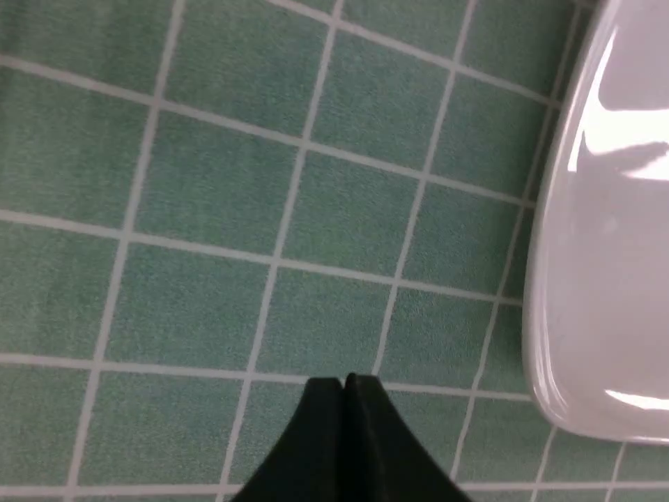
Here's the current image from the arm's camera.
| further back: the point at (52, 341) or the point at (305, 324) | point at (305, 324) |
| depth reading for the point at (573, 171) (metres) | 0.243 |
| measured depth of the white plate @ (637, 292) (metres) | 0.273 |
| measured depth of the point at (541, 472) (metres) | 0.271 |
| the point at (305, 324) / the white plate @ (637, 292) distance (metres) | 0.154 |
